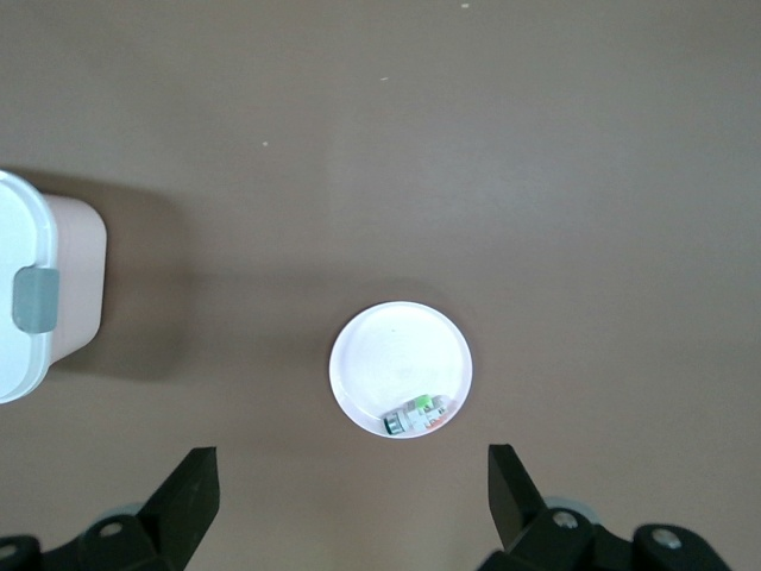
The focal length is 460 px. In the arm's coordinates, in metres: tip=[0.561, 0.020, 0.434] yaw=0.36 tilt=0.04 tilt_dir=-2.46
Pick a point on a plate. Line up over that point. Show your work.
Plate: pixel (400, 351)
Where the gripper would land: (383, 290)
Gap right in the image ≈ 0.020 m
Gap up in the image ≈ -0.082 m
Image right, in the arm's axes = (cos(yaw), sin(yaw)) = (cos(0.36), sin(0.36)) = (0.936, 0.352)
Image up, in the arm's axes = (-sin(yaw), cos(yaw)) = (-0.352, 0.936)
Move = gap right × image right + gap up × image up = 0.020 × (0.936, 0.352) + (-0.082) × (-0.352, 0.936) = (0.048, -0.070) m
Goal = tip + move = (0.561, 0.020) + (0.048, -0.070) = (0.609, -0.050) m
Length of the move = √(0.048² + (-0.070)²) = 0.085 m
Lined up before the move (within 0.02 m)? 0.085 ≥ 0.02, so no
